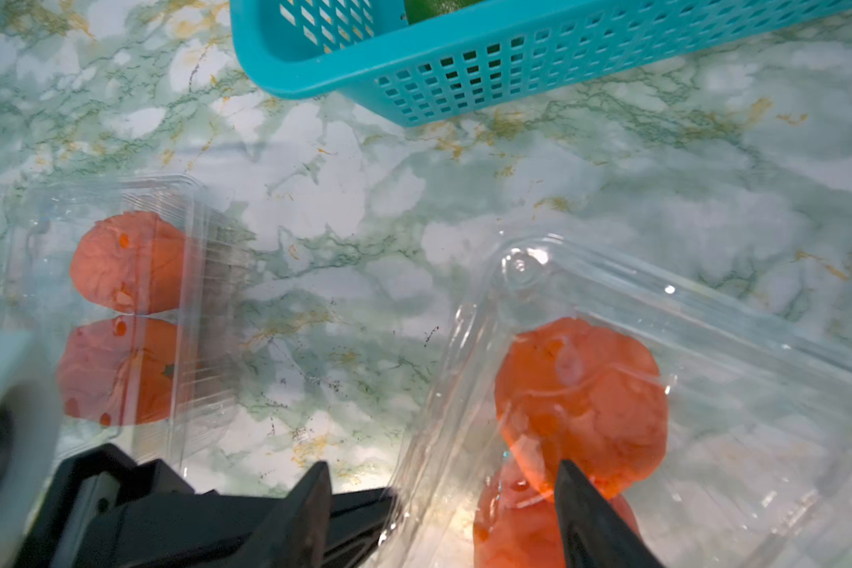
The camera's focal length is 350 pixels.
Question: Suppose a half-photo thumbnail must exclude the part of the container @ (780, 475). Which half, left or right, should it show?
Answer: left

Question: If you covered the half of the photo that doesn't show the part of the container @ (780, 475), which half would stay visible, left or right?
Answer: right

